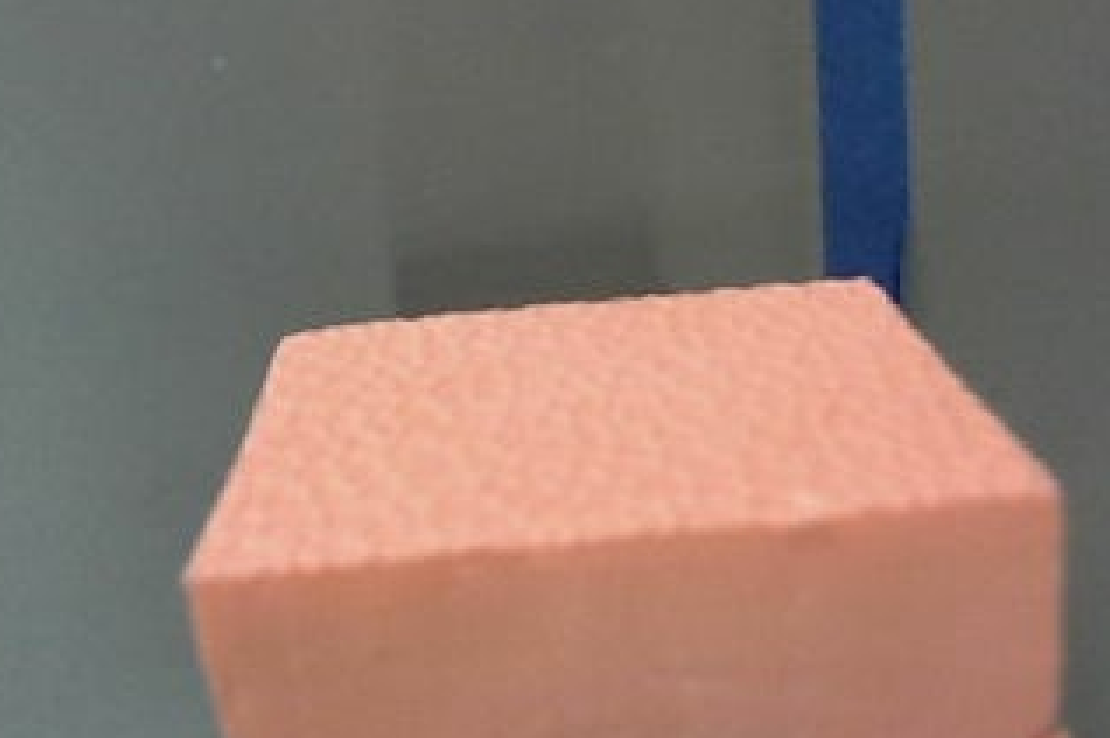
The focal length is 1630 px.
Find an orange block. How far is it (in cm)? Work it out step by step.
Position in the image: (628, 624)
Endpoints: (211, 685), (1055, 685)
Apparent size = 1055 - 211 = 844 px
Physical size ≈ 6.1 cm
Distance = focal length * physical size / apparent size = 1630 * 6.1 / 844 = 11.8 cm
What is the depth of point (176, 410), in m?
0.192
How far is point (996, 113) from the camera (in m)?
0.184
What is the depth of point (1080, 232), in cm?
18.5
